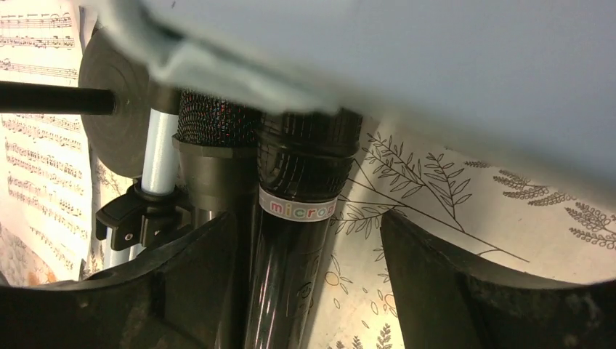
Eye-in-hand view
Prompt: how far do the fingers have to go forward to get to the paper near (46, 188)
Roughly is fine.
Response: About 5 in.

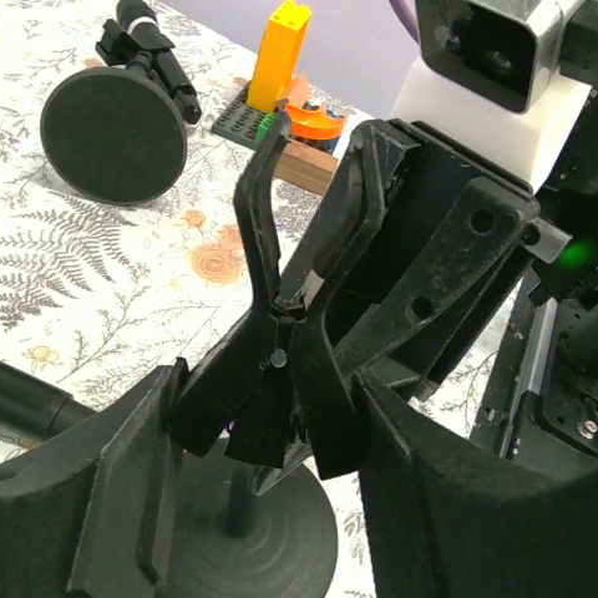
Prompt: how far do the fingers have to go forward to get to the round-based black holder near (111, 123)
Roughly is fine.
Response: About 11 in.

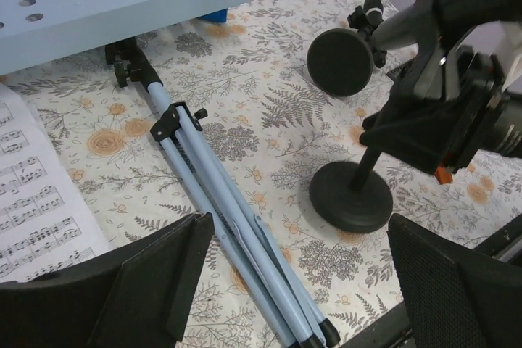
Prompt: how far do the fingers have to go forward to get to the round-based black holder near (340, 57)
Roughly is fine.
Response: About 15 in.

